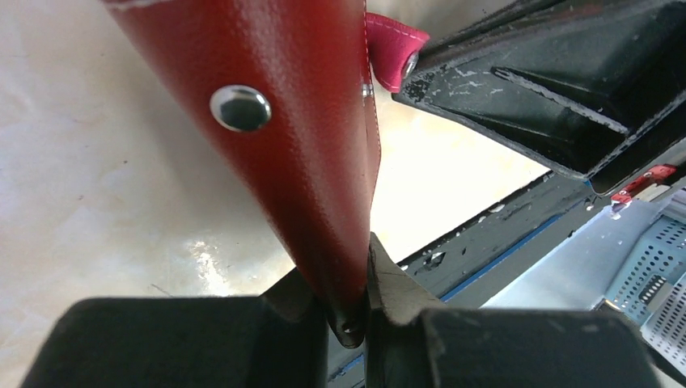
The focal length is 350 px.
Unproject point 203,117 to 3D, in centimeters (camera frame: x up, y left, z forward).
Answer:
(0.9, 1.8, 4.2)

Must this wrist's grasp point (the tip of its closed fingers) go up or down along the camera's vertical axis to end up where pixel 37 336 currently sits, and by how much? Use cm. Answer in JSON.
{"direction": "down", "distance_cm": 2.5}

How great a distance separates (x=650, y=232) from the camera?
25.72 inches

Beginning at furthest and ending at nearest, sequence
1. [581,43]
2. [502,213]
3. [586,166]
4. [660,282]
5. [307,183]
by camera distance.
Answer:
1. [660,282]
2. [502,213]
3. [586,166]
4. [581,43]
5. [307,183]

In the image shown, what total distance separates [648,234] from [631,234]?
3.52 inches

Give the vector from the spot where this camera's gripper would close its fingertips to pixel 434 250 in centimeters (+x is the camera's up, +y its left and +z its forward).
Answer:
(-1.7, -5.5, 7.7)

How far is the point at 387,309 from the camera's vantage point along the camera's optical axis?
71 millimetres

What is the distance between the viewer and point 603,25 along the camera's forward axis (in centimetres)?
10.3

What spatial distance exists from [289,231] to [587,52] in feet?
0.369

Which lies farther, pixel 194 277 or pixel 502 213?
pixel 502 213

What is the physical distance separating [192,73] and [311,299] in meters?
0.059

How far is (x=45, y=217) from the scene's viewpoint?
9.3 centimetres

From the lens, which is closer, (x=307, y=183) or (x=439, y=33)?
(x=307, y=183)

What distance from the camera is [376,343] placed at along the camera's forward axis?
72 mm

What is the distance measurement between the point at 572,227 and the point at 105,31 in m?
0.415

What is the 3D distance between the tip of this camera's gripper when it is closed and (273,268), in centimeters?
3.6

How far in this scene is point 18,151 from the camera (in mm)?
83

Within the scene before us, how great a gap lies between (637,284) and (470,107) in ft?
2.607

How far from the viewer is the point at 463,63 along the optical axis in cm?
11.7

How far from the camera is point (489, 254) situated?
0.283 m

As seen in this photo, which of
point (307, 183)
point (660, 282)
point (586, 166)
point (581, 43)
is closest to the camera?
point (307, 183)

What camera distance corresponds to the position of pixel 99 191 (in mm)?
98

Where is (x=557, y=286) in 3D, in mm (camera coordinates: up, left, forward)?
(-126, -286, 473)

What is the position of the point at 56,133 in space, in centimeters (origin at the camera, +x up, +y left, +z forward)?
(1.5, 7.3, 8.6)

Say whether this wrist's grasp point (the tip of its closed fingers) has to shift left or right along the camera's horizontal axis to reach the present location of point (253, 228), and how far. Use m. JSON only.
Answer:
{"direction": "left", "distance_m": 0.037}

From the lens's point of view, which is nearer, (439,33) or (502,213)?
(439,33)

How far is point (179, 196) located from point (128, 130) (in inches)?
1.03
